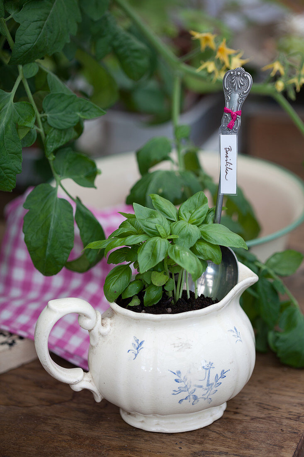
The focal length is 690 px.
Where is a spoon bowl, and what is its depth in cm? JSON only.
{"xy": [218, 276], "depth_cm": 54.6}
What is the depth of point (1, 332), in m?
0.632
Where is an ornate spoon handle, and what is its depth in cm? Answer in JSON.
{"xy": [232, 113], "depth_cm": 50.5}
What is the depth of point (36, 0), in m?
0.519
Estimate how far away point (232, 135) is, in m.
0.510
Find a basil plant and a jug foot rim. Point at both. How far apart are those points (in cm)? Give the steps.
Basil plant: at (163, 249), depth ≈ 47.7 cm
Jug foot rim: at (174, 420), depth ≈ 53.1 cm
Gap across the image ≈ 13.3 cm
Depth gap = 53.1 - 47.7 = 5.4 cm
Straight-line distance = √(gap across the image² + depth gap²) = √(13.3² + 5.4²) = 14.4 cm
